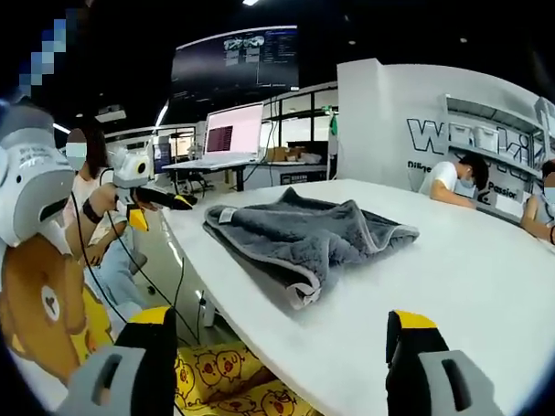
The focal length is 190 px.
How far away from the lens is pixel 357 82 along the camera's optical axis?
7.780ft

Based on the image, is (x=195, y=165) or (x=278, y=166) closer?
(x=195, y=165)

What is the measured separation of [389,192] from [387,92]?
7.578ft

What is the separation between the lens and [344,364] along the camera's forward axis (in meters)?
0.11

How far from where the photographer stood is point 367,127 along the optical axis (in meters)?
2.47

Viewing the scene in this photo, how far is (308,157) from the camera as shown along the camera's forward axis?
278.8 cm

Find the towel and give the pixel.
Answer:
(308,236)

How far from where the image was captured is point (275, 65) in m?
0.63

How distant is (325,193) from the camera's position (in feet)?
2.54

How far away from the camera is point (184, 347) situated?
32.9cm

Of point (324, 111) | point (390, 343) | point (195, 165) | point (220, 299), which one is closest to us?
point (390, 343)

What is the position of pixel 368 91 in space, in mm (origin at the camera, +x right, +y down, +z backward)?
(1365, -1798, -2307)

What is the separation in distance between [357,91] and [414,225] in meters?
2.88

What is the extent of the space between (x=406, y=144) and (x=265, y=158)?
2176 mm

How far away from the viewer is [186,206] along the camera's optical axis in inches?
16.35

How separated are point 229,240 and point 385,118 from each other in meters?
2.88

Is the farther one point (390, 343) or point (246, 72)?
point (246, 72)

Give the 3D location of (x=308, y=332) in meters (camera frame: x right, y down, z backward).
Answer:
(0.029, 0.117, -0.152)
